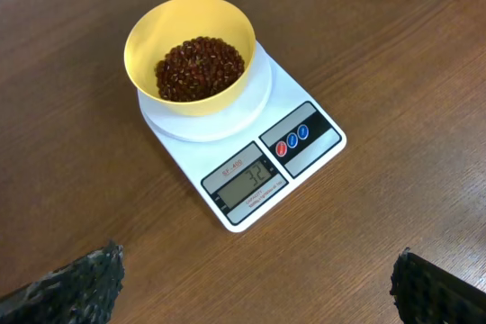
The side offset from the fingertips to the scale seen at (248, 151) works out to 1.3 cm to the left.
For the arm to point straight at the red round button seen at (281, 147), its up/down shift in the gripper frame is 4.4 cm down.
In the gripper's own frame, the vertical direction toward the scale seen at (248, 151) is down.
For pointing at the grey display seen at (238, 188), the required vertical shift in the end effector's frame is down.
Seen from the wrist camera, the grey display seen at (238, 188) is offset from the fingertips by 2.3 cm to the left.
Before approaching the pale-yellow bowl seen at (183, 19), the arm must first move 8.0 cm to the left and 7.3 cm up.
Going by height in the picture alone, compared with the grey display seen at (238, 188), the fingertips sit lower.
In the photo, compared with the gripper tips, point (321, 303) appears lower.
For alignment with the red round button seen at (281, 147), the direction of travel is right.
